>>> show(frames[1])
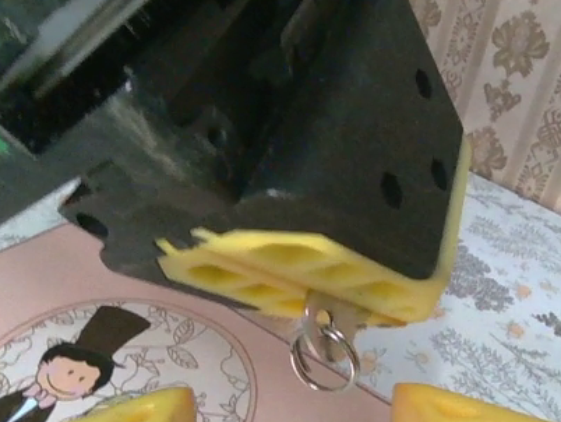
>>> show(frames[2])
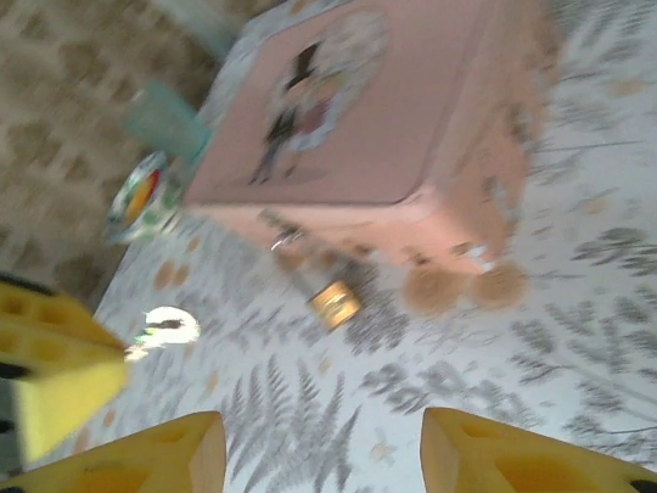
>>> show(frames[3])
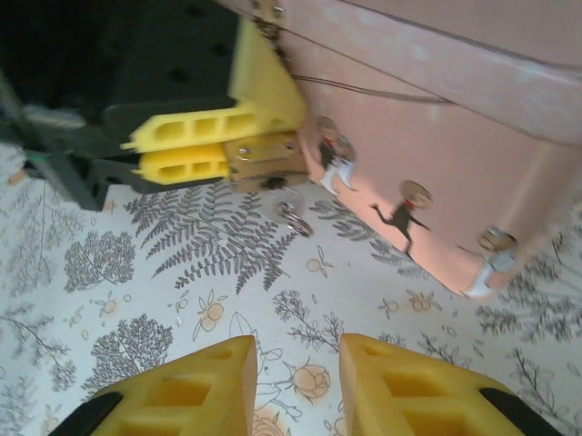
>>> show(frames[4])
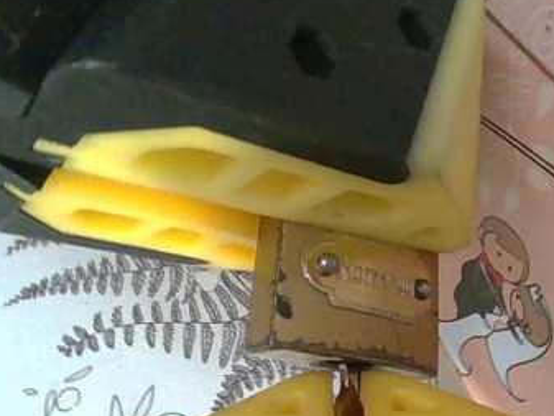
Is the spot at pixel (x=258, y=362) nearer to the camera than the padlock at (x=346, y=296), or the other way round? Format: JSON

{"value": "padlock at (x=346, y=296)"}

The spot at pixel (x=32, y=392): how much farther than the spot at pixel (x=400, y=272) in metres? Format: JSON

{"value_m": 0.078}

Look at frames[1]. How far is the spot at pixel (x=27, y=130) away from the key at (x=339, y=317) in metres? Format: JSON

{"value_m": 0.064}

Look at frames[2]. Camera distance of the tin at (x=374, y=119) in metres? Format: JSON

{"value_m": 0.268}

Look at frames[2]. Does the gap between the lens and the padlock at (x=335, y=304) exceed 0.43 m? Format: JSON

{"value": false}

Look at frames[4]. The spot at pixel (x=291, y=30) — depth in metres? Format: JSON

{"value_m": 0.064}

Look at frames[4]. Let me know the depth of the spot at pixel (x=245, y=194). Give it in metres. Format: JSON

{"value_m": 0.077}

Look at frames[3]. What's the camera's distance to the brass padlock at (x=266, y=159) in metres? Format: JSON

{"value_m": 0.130}

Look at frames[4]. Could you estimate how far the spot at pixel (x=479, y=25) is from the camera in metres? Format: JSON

{"value_m": 0.083}

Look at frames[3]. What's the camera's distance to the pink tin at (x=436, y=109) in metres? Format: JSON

{"value_m": 0.107}

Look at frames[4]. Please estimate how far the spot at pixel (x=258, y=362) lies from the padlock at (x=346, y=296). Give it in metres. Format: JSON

{"value_m": 0.092}

